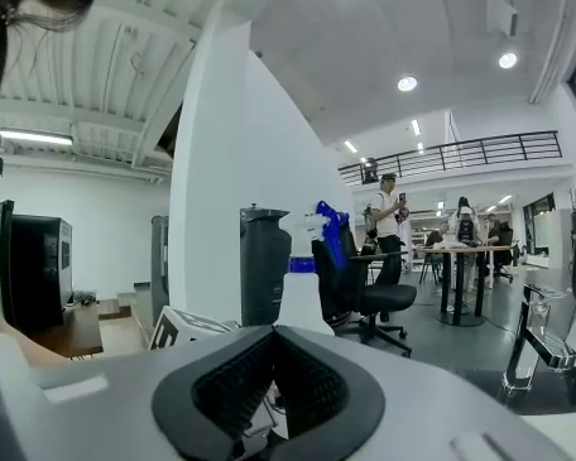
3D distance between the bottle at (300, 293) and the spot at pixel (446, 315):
2.31 m
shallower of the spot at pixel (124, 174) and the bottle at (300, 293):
the bottle at (300, 293)
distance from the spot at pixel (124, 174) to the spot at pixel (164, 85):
2.44 m
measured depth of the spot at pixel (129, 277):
2.92 m
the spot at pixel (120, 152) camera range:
2.65 m
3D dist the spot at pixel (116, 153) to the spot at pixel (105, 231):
1.47 m
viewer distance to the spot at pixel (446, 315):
1.58 m
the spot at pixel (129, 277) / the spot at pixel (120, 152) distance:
2.35 m
